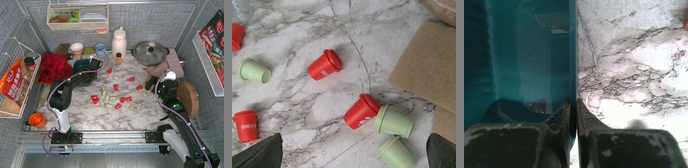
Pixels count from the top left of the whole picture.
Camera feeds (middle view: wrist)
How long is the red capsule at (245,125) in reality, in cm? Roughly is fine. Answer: About 5 cm.
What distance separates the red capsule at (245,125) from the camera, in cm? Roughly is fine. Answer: About 39 cm.
